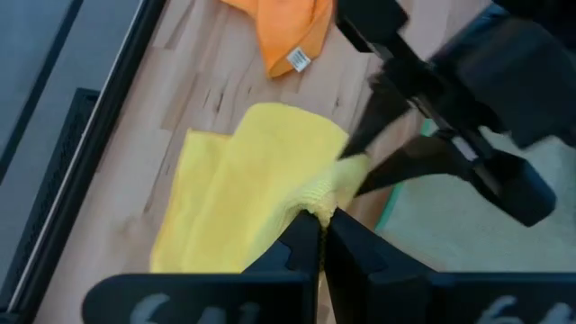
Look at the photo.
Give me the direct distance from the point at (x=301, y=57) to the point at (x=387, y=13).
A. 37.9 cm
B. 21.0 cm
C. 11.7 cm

B

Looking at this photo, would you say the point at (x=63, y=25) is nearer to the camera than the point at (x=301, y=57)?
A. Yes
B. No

B

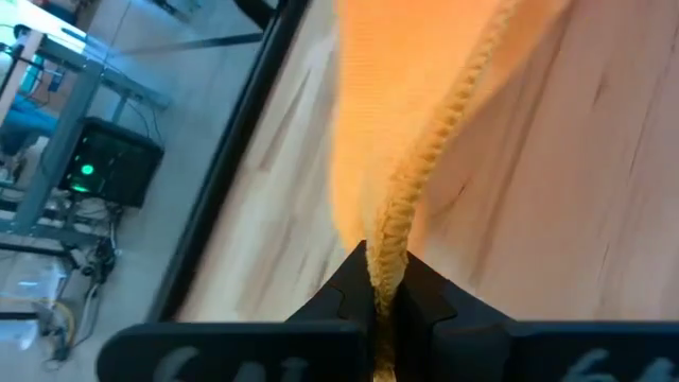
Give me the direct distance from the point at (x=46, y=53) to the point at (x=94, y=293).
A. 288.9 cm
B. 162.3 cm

B

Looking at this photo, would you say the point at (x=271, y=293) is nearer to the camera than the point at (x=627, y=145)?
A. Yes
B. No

B

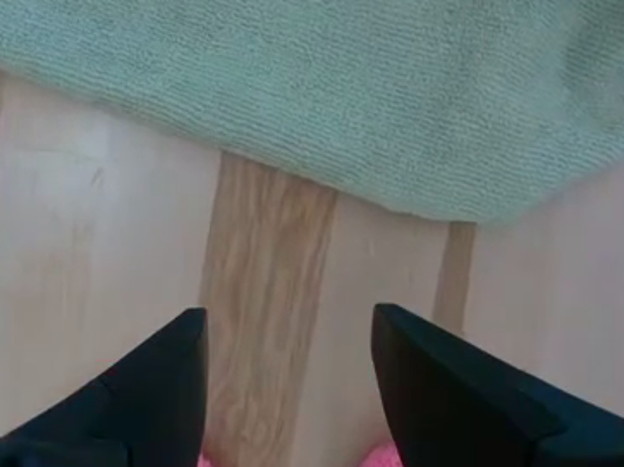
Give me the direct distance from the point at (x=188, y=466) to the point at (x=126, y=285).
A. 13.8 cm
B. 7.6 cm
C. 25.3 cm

A

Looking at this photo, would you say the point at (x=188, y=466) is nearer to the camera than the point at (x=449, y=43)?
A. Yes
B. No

A

